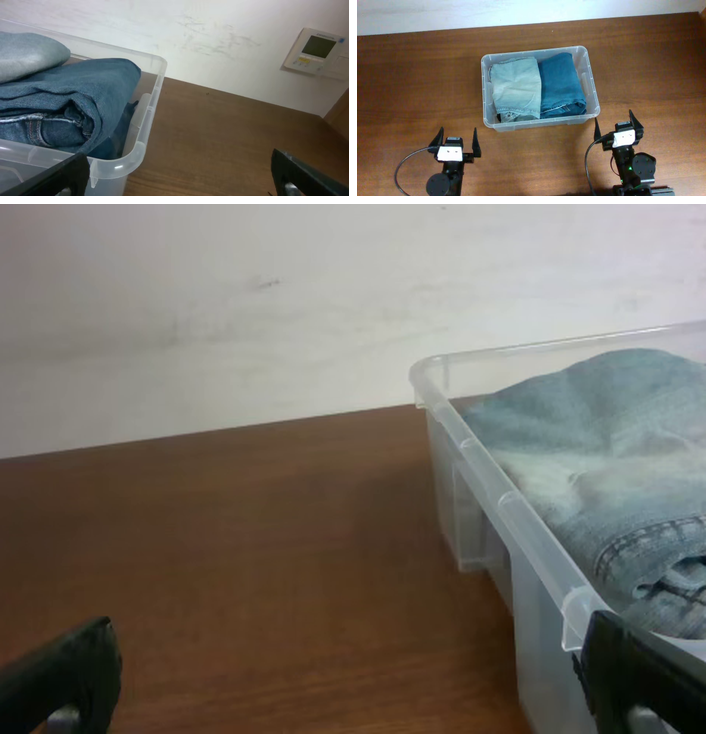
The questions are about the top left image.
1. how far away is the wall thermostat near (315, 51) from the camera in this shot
54.5 cm.
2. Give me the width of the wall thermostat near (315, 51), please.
14.4 cm.
